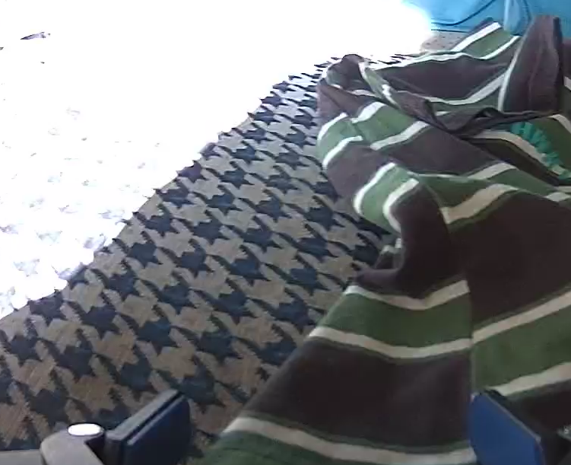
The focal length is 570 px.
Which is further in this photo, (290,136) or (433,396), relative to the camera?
(290,136)

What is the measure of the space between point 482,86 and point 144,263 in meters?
0.25

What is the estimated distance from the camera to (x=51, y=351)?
199mm

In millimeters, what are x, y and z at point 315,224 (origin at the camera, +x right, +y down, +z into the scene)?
(14, -4, 267)

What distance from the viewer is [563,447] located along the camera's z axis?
0.10m

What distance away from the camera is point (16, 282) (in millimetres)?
229

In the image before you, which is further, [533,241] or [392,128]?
[392,128]

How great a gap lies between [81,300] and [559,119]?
273mm

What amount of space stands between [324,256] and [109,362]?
104 millimetres

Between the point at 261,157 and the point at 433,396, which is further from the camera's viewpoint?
the point at 261,157

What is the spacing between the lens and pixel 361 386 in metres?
0.17

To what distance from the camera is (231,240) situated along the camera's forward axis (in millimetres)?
257

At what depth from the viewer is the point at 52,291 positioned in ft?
0.74

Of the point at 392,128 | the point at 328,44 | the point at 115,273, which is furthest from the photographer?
the point at 328,44

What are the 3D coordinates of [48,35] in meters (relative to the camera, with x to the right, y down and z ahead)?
(-0.218, -0.181, 0.465)

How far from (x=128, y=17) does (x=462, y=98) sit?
1.003 ft

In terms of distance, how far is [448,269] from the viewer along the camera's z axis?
0.676 feet

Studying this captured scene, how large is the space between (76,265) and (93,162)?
0.09 metres

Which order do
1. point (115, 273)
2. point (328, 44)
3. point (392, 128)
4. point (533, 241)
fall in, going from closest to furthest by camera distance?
point (533, 241)
point (115, 273)
point (392, 128)
point (328, 44)

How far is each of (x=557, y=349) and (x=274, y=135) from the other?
21.2cm

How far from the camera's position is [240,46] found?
0.44 metres

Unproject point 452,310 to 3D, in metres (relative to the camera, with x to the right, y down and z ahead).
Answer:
(0.061, 0.028, 0.198)

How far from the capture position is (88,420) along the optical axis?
177mm
